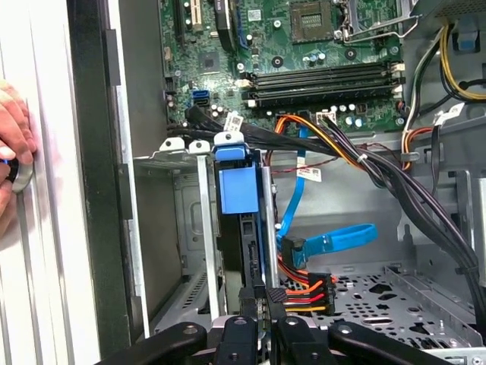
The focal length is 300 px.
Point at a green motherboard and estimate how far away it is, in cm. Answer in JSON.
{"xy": [285, 41], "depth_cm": 31.2}
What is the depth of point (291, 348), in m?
0.090
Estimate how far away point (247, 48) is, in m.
0.310
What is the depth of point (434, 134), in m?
0.243
